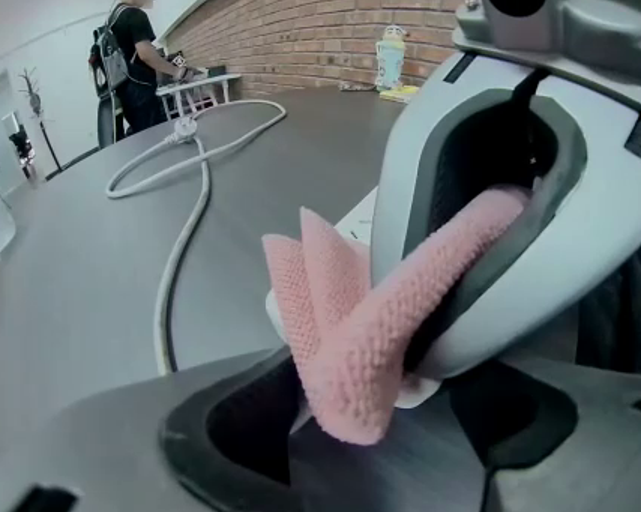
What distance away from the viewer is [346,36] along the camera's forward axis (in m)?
0.726

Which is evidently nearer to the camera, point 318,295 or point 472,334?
point 472,334

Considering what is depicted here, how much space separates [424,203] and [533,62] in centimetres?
7.4

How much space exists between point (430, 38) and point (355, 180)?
2.521ft

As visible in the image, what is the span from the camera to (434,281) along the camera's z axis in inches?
2.41

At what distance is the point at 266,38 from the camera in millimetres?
1071

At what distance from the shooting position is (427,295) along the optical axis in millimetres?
60

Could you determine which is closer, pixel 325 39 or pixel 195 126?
pixel 195 126

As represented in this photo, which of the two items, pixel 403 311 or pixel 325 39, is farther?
pixel 325 39

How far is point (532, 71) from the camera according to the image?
4.5cm

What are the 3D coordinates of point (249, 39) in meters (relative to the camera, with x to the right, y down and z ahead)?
(-0.568, -1.436, 1.183)

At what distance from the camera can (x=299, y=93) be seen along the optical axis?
2.030 ft

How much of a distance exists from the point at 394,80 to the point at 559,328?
804 mm

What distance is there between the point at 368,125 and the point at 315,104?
0.216 m

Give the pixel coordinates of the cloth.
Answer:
[352, 337]

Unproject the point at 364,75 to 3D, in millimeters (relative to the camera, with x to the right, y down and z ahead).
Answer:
(149, -760, 780)

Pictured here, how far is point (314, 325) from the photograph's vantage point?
9.8cm

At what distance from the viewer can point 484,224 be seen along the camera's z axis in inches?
2.66
